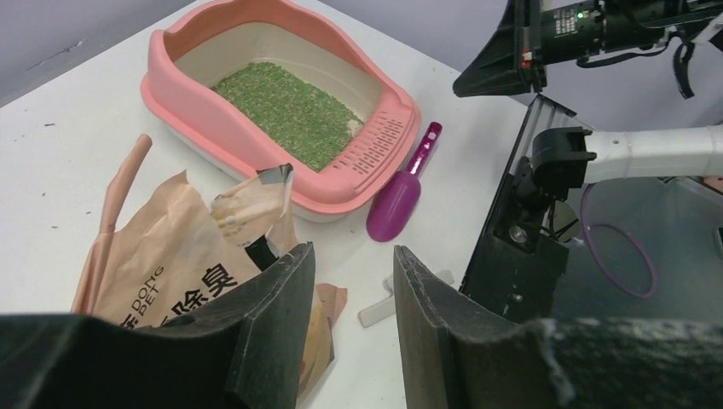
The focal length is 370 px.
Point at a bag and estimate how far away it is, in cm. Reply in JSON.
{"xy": [164, 264], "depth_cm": 25.0}
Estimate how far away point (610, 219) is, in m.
0.662
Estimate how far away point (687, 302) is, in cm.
60.0
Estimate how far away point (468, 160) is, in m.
0.666
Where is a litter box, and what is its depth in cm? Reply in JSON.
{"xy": [237, 33], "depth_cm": 60.6}
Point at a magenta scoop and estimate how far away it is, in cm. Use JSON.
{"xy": [397, 196], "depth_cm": 53.9}
